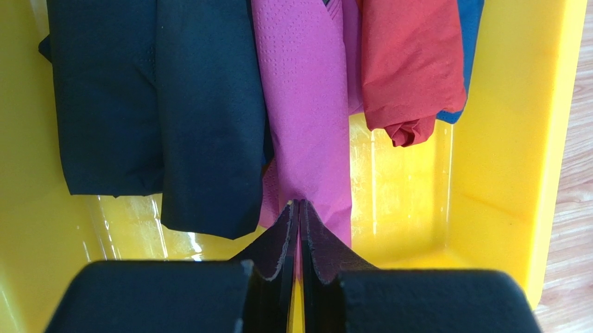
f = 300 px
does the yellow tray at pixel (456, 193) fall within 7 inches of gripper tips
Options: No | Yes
Yes

